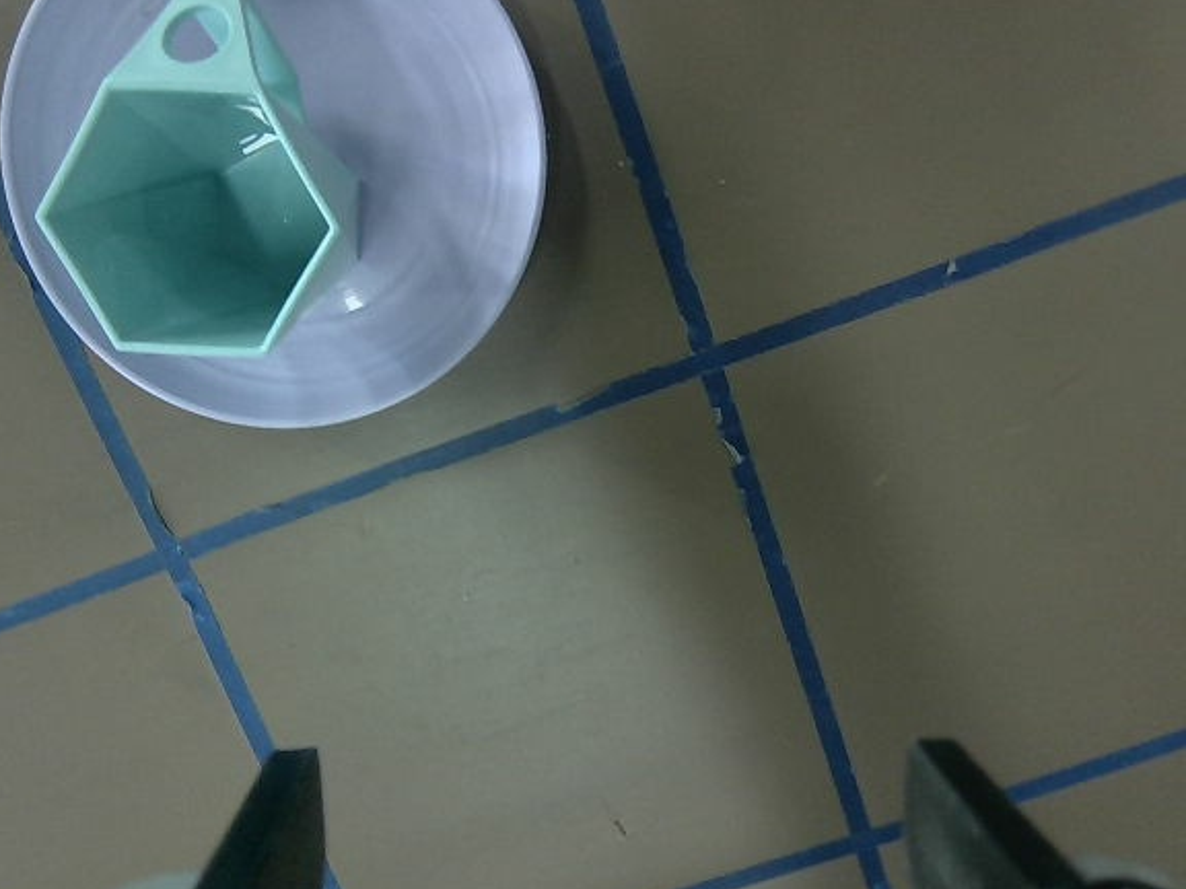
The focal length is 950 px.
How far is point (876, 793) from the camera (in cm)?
43.5
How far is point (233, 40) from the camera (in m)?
0.274
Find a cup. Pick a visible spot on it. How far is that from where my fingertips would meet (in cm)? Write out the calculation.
Where the fingertips would meet: at (606, 765), depth ≈ 16.0 cm
Cup: at (198, 237), depth ≈ 35.8 cm
Forward = object depth − fingertip depth = 35.8 − 16.0 = 19.8 cm
Right of the fingertips ≈ -13.8 cm
Down from the fingertips ≈ -12.7 cm
Total distance = √(forward² + right² + down²) = √(19.8² + (-13.8)² + (-12.7)²) = 27.3 cm
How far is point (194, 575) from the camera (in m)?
0.416
